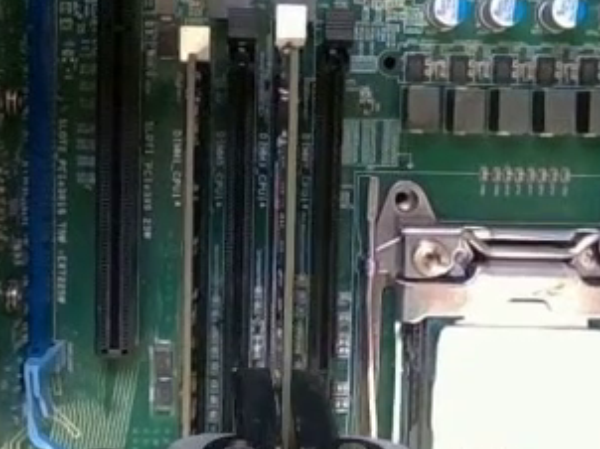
Q1. Would the point at (245, 60) be more than 4 inches from the camera in this shot?
A) No
B) Yes
A1. B)

Q2. Which one is more in the foreground, the point at (142, 348) or the point at (2, 352)?
A) the point at (142, 348)
B) the point at (2, 352)
A2. B)

Q3. Give the 3D distance separating the point at (96, 275) and the point at (2, 352).
A) 0.8 inches
B) 1.2 inches
A3. B)

Q4. the camera and the point at (384, 322) more than 10 inches apart?
A) No
B) Yes
A4. A)

Q5. Camera distance of the point at (96, 275)?
A) 37.6 inches
B) 21.7 inches
C) 7.2 inches
D) 12.5 inches
A5. C)

Q6. Range to the point at (302, 118)?
A) 13.0 inches
B) 7.1 inches
C) 23.8 inches
D) 43.6 inches
A6. B)

